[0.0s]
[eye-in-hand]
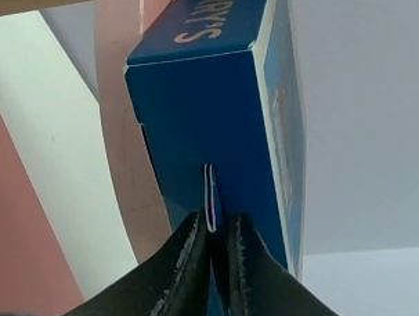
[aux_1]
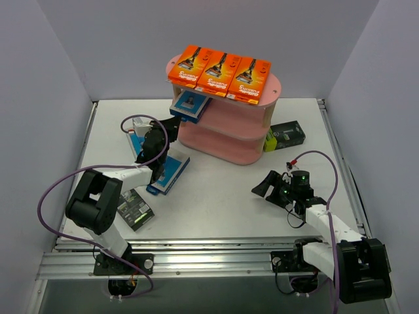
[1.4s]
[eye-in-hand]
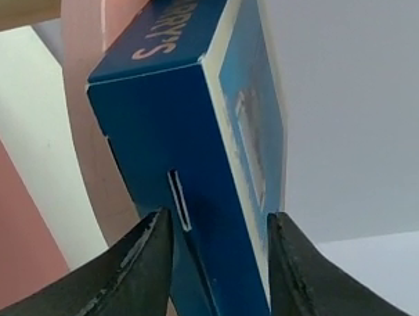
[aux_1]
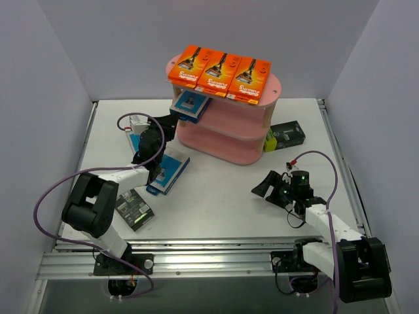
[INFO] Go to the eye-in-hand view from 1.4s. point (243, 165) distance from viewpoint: 180 mm.
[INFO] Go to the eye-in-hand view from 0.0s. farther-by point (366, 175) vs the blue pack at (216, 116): 553 mm.
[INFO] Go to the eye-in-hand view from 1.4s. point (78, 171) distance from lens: 545 mm.
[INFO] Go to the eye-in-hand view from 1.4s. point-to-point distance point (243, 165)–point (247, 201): 13 mm.
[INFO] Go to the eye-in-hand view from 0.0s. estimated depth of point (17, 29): 449 mm.
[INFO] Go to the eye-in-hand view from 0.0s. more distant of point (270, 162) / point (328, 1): Point (328, 1).
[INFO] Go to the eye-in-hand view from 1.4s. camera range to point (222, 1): 191 mm.
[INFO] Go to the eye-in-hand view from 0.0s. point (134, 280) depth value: 95 mm.
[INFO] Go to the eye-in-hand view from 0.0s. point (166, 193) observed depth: 161 mm.
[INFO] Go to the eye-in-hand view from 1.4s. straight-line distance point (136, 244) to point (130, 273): 15 mm.
